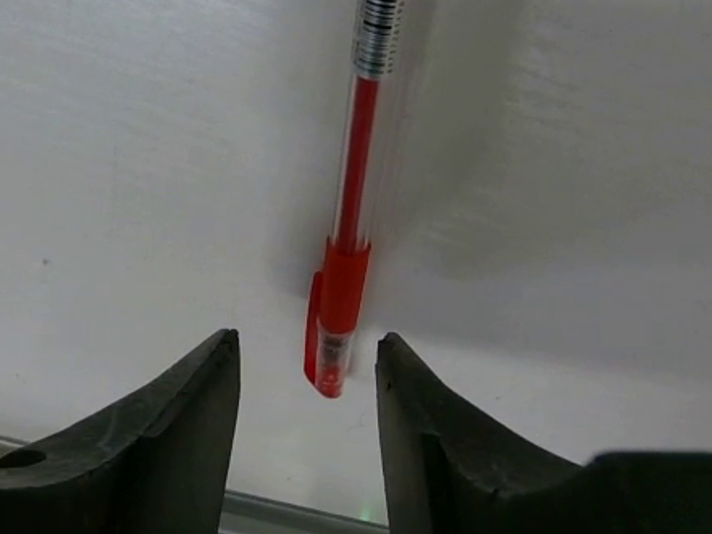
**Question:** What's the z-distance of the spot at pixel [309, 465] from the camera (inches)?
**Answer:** 10.0 in

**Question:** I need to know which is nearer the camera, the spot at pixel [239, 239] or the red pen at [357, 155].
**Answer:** The red pen at [357, 155]

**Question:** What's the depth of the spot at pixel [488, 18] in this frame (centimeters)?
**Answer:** 10.8 cm

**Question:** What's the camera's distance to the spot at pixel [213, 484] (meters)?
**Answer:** 0.121 m

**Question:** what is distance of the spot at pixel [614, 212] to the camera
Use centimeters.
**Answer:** 13.8 cm

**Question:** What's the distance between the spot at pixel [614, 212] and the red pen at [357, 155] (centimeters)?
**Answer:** 5.7 cm

